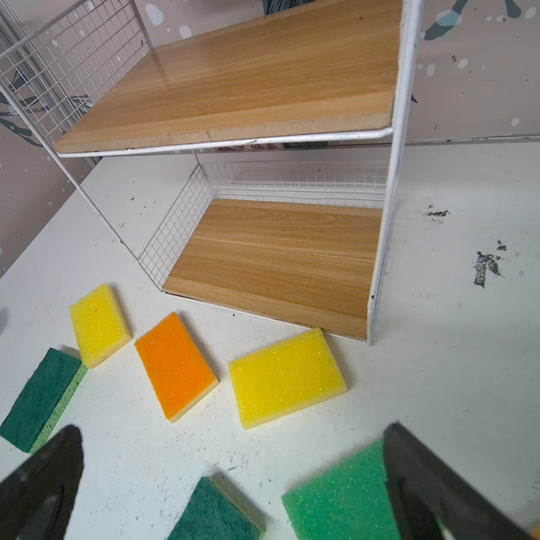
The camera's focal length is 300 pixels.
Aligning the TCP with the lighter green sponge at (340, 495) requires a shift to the right.
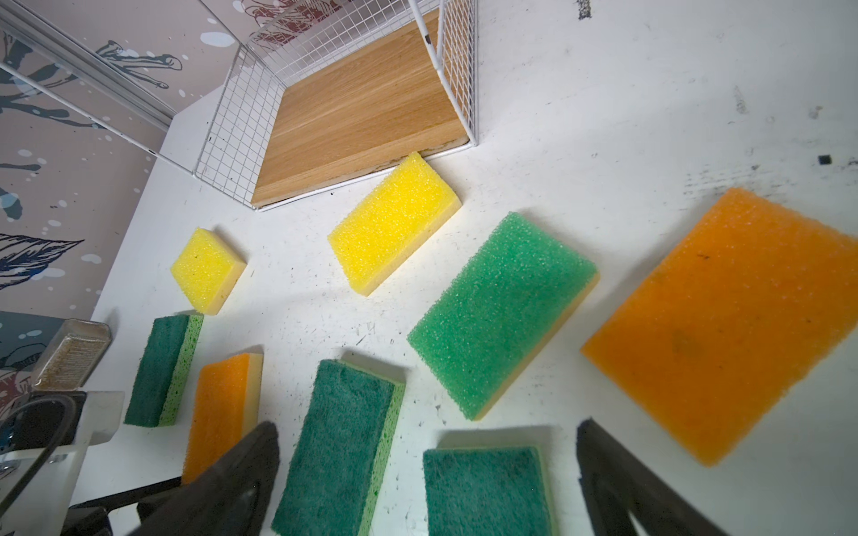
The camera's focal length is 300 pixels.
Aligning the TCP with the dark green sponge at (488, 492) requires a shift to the right.
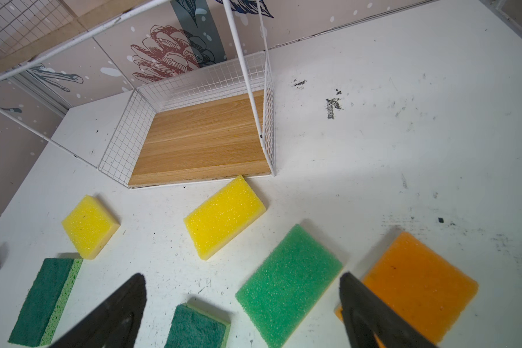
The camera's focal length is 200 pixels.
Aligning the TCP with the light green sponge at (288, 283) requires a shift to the right.
